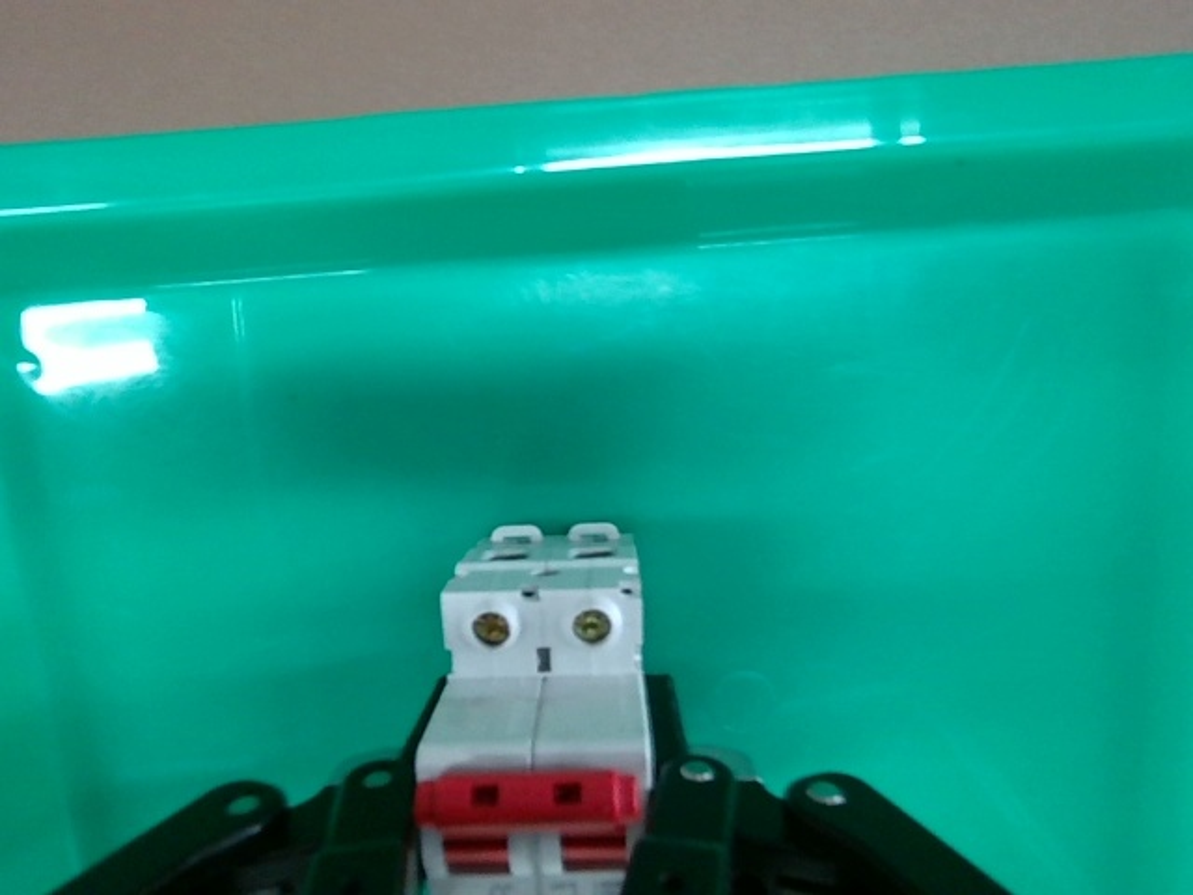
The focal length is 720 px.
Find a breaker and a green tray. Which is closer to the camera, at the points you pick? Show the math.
Breaker: at (535, 754), depth ~ 10.9 cm
Green tray: at (850, 340), depth ~ 16.0 cm
Depths: 10.9 < 16.0
Answer: breaker
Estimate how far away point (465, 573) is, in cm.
13.8
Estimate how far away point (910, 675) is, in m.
0.173
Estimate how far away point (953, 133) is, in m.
0.131
